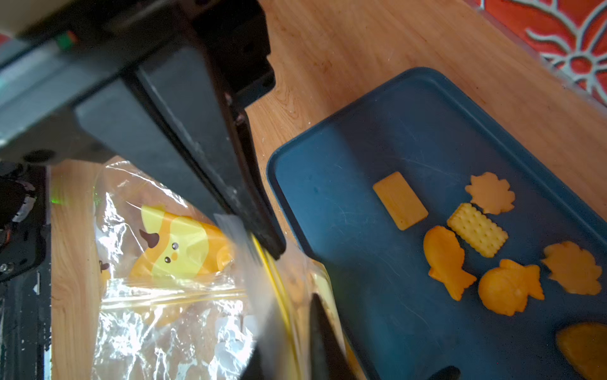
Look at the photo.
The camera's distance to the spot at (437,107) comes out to 280mm.
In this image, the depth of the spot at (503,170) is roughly 243mm.
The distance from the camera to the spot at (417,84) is 295mm.
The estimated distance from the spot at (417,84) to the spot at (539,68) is 160mm.
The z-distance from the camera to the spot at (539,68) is 286mm.
